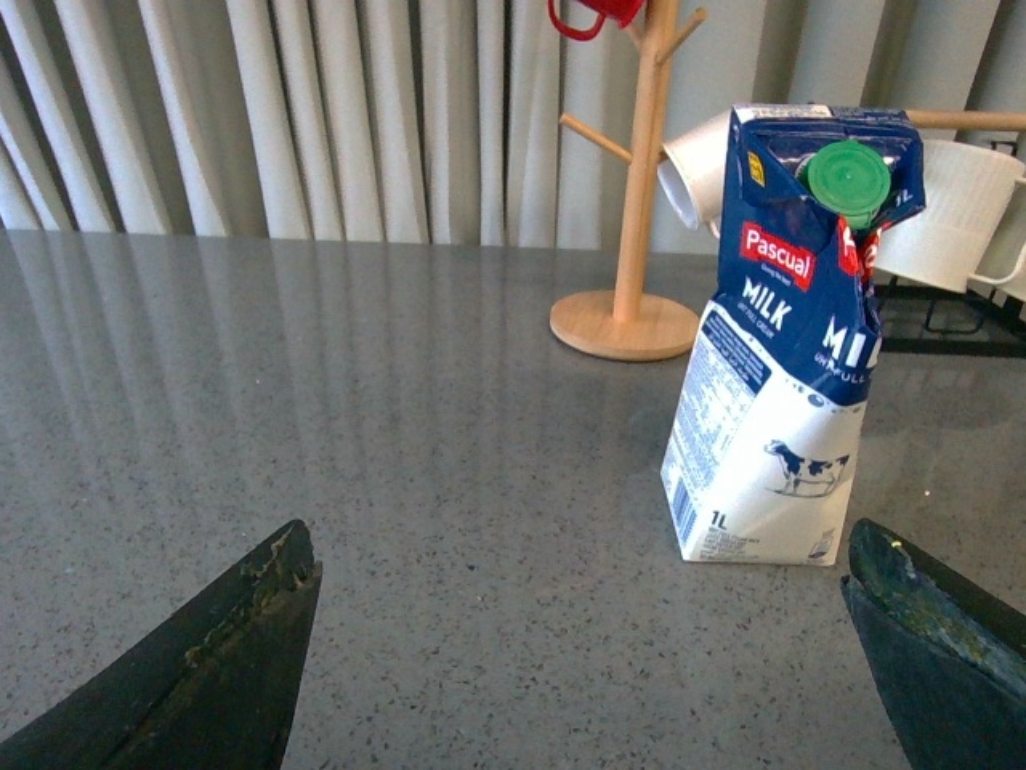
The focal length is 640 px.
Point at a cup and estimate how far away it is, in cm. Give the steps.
Position in the image: (935, 249)
Edges: (931, 284), (969, 144)
Span in the image = √((969 - 931)² + (284 - 144)²) = 145 px
True span ≈ 9.7 cm
Depth = focal length · true span / span in the image = 640 · 9.7 / 145 = 42.8 cm
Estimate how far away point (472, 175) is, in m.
0.710
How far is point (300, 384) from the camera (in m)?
0.443
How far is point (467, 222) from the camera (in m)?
0.738
